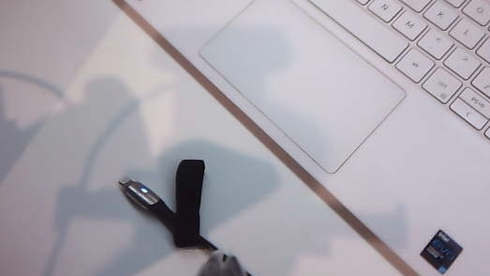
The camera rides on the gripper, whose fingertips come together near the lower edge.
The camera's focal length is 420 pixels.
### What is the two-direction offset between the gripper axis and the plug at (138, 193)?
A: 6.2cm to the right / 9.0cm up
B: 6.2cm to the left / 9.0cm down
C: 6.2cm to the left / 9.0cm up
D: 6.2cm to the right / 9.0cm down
B: 6.2cm to the left / 9.0cm down

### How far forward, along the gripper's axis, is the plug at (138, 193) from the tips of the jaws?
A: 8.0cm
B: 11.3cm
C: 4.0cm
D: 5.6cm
B: 11.3cm

